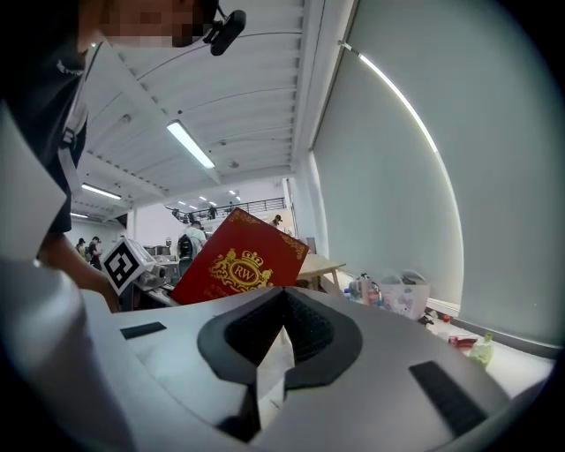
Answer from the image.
[request] In this image, is the spot at (213,184) over 8 meters away from the camera?
[reply] no
[request] Please report the distance between the lens and the spot at (342,167).
[reply] about 1.40 meters
[request] Work out how far the spot at (332,270) is from the camera's viewpoint.
[reply] about 1.20 meters
